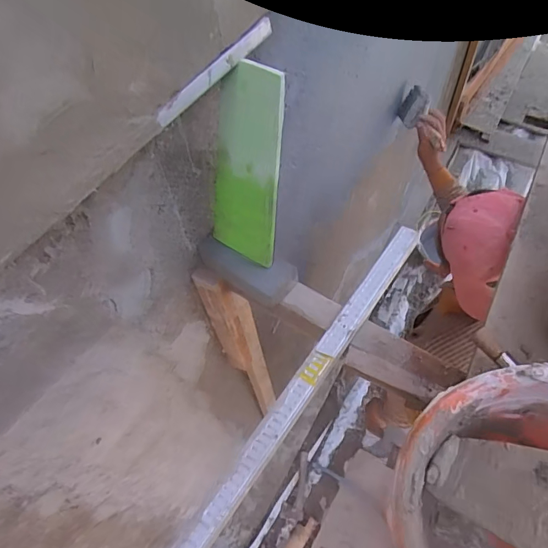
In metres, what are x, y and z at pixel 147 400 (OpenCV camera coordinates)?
(-0.256, 0.255, 0.870)

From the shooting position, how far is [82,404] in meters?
0.682

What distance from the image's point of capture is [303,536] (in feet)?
6.670

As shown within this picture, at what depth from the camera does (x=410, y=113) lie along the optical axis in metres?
1.272

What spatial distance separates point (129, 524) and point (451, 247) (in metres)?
1.060

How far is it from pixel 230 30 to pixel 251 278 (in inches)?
14.31

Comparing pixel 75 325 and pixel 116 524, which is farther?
pixel 116 524

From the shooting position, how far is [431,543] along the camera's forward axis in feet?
1.468

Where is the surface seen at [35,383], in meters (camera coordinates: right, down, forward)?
(-0.317, 0.146, 0.572)

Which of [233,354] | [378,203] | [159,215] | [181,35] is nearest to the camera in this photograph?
[181,35]

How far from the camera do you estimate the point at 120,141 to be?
43.8 centimetres

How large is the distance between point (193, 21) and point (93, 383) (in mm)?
531

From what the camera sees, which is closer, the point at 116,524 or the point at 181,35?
the point at 181,35

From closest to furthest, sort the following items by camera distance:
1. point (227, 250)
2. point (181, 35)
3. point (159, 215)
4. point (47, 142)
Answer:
point (47, 142), point (181, 35), point (159, 215), point (227, 250)

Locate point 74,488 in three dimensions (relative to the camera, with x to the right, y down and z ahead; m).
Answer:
(-0.370, 0.397, 0.796)

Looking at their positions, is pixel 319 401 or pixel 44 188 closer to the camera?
pixel 44 188

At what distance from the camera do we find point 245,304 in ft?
3.117

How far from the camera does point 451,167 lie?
2600mm

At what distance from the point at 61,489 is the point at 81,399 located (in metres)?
0.216

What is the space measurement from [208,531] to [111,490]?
48.4cm

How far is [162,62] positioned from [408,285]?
6.894ft

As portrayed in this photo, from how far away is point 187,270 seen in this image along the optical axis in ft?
2.492

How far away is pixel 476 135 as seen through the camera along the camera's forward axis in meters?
2.544
